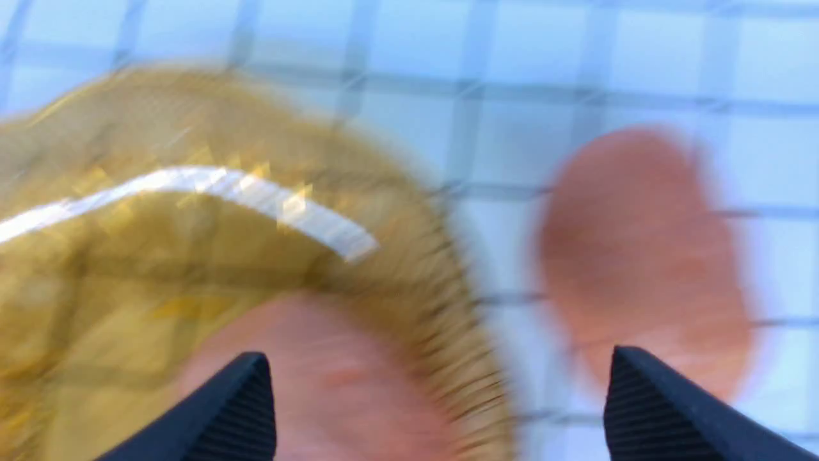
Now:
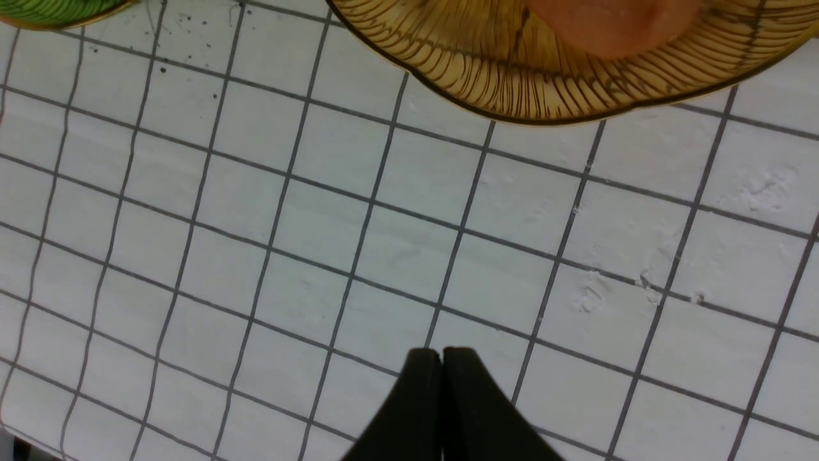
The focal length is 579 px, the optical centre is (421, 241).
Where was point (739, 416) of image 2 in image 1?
out of view
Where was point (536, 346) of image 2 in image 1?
out of view
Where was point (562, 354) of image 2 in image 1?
out of view
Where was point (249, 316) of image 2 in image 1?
out of view
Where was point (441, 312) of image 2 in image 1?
out of view
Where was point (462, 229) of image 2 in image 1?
out of view
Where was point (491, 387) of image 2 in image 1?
on the gripper
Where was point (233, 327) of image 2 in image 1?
out of view
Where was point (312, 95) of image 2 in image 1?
out of view
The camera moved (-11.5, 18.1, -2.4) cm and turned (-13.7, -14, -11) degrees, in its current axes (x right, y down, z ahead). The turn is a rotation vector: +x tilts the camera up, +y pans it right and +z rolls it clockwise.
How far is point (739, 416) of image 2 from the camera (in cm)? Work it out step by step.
Same point in image 1: out of view, so can't triangulate
Estimated depth: about 25.5 cm
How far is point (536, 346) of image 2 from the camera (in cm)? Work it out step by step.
Same point in image 1: out of view, so can't triangulate
Estimated depth: about 27.6 cm
